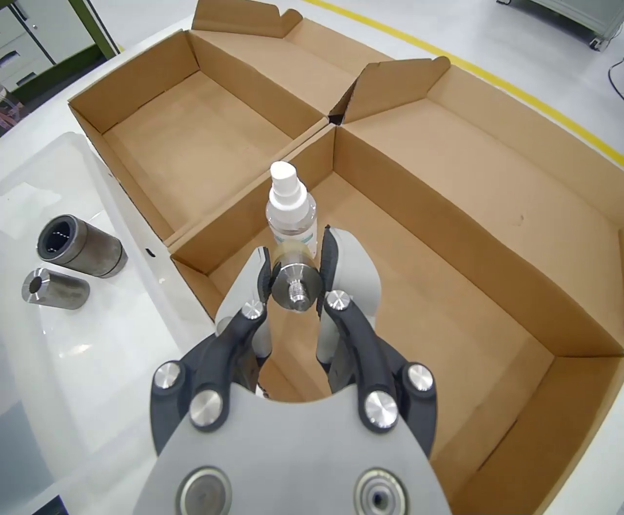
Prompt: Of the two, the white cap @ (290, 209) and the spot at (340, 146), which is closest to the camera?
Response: white cap @ (290, 209)

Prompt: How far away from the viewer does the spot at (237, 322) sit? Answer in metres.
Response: 0.084

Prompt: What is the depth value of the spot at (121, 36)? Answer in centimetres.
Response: 164.1

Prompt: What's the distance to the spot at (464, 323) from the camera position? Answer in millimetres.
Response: 220

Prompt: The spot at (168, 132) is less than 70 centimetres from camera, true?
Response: yes

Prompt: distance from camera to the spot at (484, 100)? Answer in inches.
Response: 11.8

